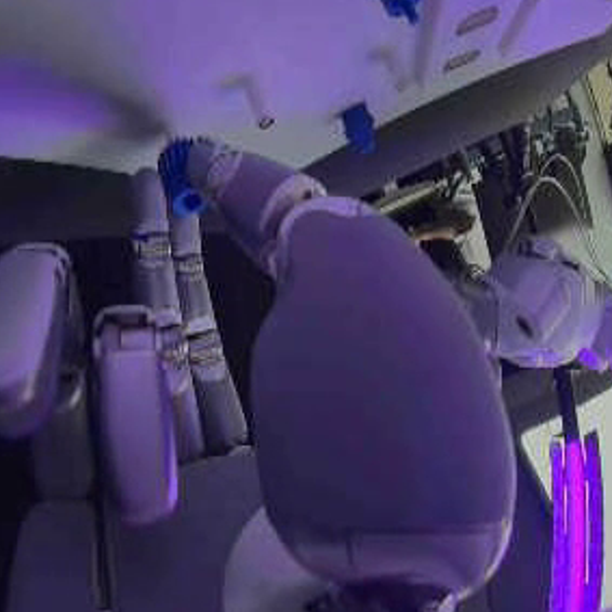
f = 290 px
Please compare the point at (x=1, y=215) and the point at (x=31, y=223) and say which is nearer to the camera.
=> the point at (x=1, y=215)
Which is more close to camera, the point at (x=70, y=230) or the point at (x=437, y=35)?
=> the point at (x=437, y=35)
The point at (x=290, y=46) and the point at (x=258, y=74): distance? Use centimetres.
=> 1.8 cm
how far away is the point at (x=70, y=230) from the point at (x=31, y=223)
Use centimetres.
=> 3.7 cm
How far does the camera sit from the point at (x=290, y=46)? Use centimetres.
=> 9.9 cm
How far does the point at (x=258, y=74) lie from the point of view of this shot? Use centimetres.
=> 10.8 cm
